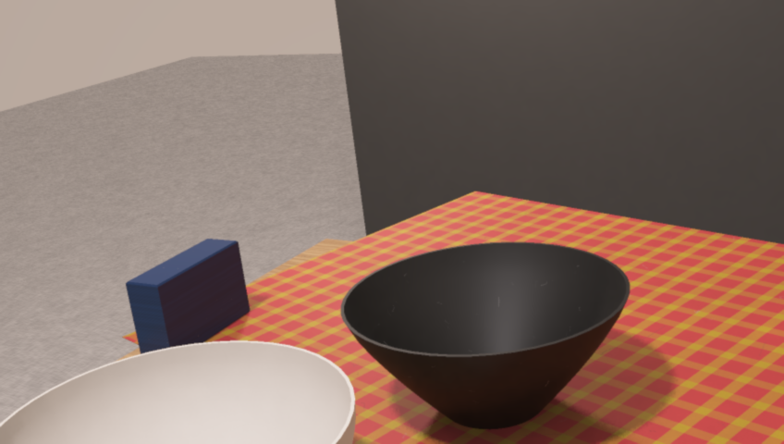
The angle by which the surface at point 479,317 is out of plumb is 38 degrees.
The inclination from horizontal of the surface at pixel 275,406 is 55 degrees.
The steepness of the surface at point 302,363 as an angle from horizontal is 84 degrees.
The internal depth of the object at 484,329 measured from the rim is 4.3 cm.
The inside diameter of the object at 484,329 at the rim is 11.3 cm.
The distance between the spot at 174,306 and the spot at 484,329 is 15.6 cm.
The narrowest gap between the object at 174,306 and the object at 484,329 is 11.1 cm.
